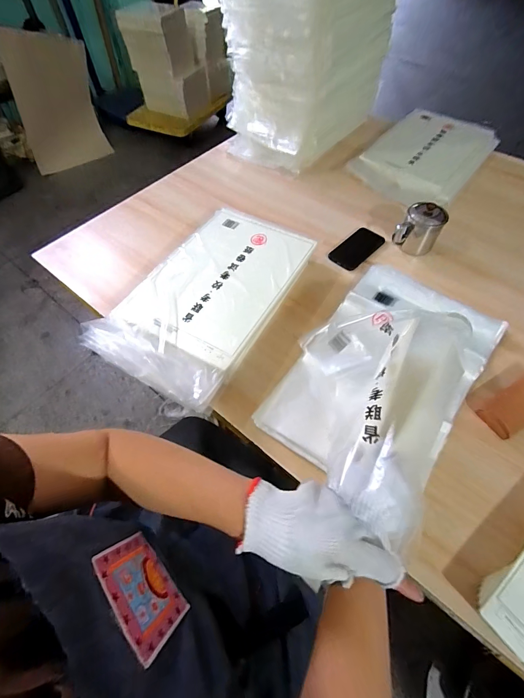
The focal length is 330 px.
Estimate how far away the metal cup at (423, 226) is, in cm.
77.0
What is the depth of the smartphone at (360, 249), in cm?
82.3
